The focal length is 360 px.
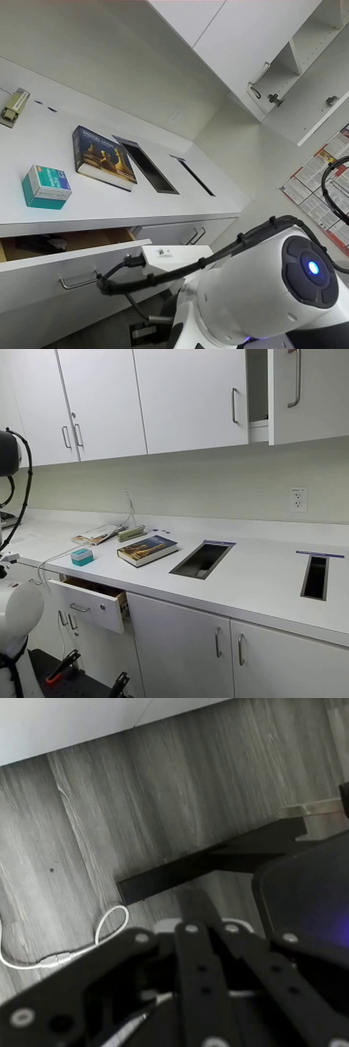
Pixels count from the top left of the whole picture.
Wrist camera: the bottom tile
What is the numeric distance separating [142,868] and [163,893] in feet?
0.324

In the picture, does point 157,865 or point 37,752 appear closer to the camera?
point 37,752

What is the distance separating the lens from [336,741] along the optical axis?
1260 mm

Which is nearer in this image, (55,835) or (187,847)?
(55,835)

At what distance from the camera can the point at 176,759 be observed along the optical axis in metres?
1.074

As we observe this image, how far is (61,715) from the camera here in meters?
0.686

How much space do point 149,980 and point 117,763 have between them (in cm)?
96.9

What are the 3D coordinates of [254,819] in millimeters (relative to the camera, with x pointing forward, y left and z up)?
(1177, -250, 168)

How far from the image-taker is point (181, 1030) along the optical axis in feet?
0.263

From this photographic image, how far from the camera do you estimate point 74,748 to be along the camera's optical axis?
0.968 m

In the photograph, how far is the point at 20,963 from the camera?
0.953 metres

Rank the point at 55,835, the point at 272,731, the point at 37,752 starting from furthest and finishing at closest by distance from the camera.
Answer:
the point at 272,731 > the point at 55,835 > the point at 37,752

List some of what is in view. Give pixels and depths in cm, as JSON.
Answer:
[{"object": "black cart", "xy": [335, 892], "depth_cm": 35.9}]

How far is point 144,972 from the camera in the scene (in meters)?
0.120

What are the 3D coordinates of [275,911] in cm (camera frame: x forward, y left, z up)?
(33.7, -9.0, -3.5)

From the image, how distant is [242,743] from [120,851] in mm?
510

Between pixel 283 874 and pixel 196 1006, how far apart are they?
0.273 m

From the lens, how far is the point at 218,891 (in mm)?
1127
